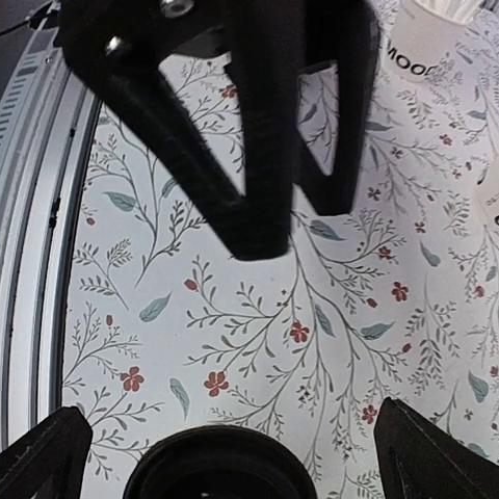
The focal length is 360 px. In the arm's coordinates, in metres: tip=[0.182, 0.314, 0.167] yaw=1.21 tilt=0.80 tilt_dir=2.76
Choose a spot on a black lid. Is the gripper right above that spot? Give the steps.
Black lid: pixel (208, 462)
Spot straight below the gripper: (223, 396)
Error right in the image ≈ -0.008 m
Error up in the image ≈ -0.021 m
Image right, in the arm's axes = (cos(yaw), sin(yaw)) = (cos(1.21), sin(1.21)) = (0.353, 0.936)
Image up, in the arm's axes = (-sin(yaw), cos(yaw)) = (-0.936, 0.353)
Move = error right × image right + error up × image up = -0.008 × (0.353, 0.936) + (-0.021) × (-0.936, 0.353) = (0.017, -0.015) m
New position = tip + move = (0.182, 0.314) + (0.017, -0.015) = (0.199, 0.299) m
Distance to move = √(0.017² + (-0.015)²) = 0.023 m
Lined up (within 0.02 m)? 0.023 ≥ 0.02, so no
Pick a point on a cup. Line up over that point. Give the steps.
Cup: pixel (421, 36)
Spot straight below the gripper: (223, 396)
Error right in the image ≈ 0.222 m
Error up in the image ≈ 0.335 m
Image right, in the arm's axes = (cos(yaw), sin(yaw)) = (cos(1.21), sin(1.21)) = (0.353, 0.936)
Image up, in the arm's axes = (-sin(yaw), cos(yaw)) = (-0.936, 0.353)
Move = error right × image right + error up × image up = 0.222 × (0.353, 0.936) + 0.335 × (-0.936, 0.353) = (-0.235, 0.326) m
New position = tip + move = (0.182, 0.314) + (-0.235, 0.326) = (-0.053, 0.640) m
Distance to move = √((-0.235)² + 0.326²) = 0.402 m
Lined up before moving (within 0.02 m)? 0.402 ≥ 0.02, so no
